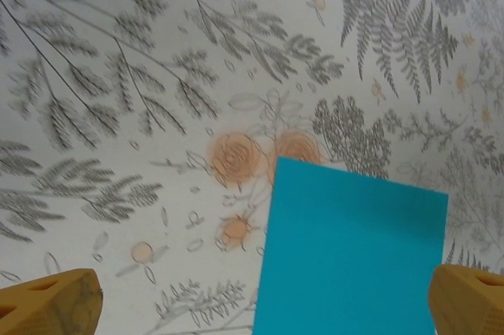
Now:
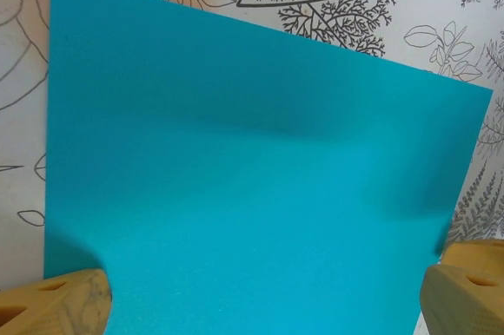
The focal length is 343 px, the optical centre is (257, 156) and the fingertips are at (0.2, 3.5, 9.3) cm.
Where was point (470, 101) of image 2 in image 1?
[436, 200]
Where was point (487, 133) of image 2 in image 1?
[451, 219]
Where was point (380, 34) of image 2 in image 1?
[385, 168]
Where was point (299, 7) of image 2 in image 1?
[352, 160]
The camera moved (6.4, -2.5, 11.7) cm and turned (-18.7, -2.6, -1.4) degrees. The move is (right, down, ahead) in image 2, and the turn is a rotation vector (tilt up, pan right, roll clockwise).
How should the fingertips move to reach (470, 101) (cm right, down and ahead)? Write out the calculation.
Match in image 1: (436, 200)
Lens distortion: small, but the shift is too small to rely on once the turn is undone
Depth by eye ≈ 16.6 cm
Right of the camera = (x - centre x) × depth / focal length = (470 - 257) × 16.6 / 343 = 10.3 cm
Down from the camera = (y - centre y) × depth / focal length = (101 - 156) × 16.6 / 343 = -2.7 cm
From the fingertips = (right, down, depth) - fingertips = (10.3, -2.7, 16.6) - (0.2, 3.5, 9.3) = (10.1, -6.2, 7.3) cm
Between the fingers? no
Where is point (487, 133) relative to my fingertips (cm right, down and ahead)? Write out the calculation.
Match in image 1: (451, 219)
Lens distortion: small, but the shift is too small to rely on once the turn is undone
Depth by eye ≈ 18.6 cm
Right of the camera ≈ 12.7 cm
Down from the camera ≈ -1.3 cm
From the fingertips = (right, down, depth) - fingertips = (12.7, -1.3, 18.6) - (0.2, 3.5, 9.3) = (12.5, -4.8, 9.3) cm
Between the fingers? no
